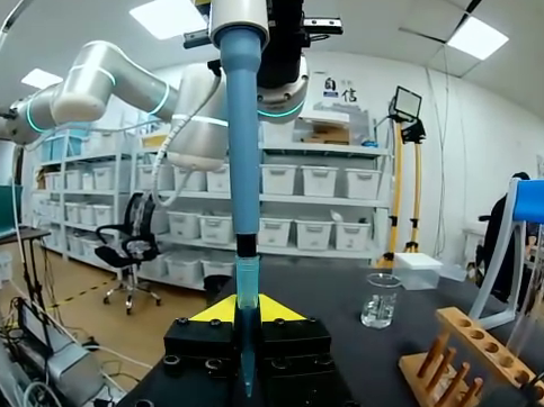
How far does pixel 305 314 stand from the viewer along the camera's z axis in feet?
1.311

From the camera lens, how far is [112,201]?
2.468m

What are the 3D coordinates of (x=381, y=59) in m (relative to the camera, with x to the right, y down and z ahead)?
(1.311, -1.676, 2.183)

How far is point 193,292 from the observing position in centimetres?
204.4

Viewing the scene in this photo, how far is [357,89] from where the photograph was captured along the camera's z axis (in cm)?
223.9

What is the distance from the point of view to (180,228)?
1.949 meters

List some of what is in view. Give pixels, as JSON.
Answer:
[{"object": "pipette", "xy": [240, 117]}, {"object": "beaker", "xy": [377, 300]}, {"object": "rack", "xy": [458, 370]}]

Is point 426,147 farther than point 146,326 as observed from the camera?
Yes

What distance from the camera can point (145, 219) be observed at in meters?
1.668

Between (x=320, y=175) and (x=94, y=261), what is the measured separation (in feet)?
8.613

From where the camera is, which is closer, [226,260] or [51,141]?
[226,260]

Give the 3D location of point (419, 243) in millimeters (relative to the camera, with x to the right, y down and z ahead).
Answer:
(1589, 407, 2164)

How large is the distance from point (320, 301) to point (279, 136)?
1593mm

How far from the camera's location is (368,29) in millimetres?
1743

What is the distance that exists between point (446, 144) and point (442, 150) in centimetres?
11.9

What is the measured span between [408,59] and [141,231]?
3.309 meters

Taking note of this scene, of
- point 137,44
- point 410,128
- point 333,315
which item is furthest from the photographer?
point 137,44

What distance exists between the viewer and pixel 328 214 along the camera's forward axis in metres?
2.181
